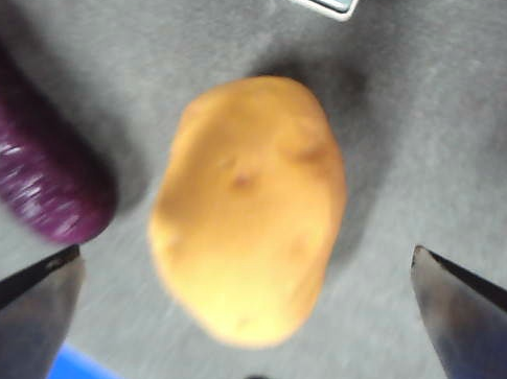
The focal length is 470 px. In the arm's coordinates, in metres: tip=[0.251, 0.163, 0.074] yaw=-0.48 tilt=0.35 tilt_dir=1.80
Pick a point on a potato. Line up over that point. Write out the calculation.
Potato: at (250, 207)
Spot straight below the gripper: (254, 251)
Offset right in the image: about -0.002 m
Offset up in the image: about 0.012 m
Image right, in the arm's axes = (cos(yaw), sin(yaw)) = (cos(-0.48), sin(-0.48)) = (0.887, -0.462)
Image up, in the arm's axes = (-sin(yaw), cos(yaw)) = (0.462, 0.887)
Move = offset right * image right + offset up * image up = -0.002 * (0.887, -0.462) + 0.012 * (0.462, 0.887) = (0.004, 0.012) m
Target = tip + move = (0.251, 0.163) + (0.004, 0.012) = (0.255, 0.175) m
Distance to move = sqrt(0.004^2 + 0.012^2) = 0.013 m
Lined up before moving (within 0.02 m)? 0.013 < 0.02, so yes
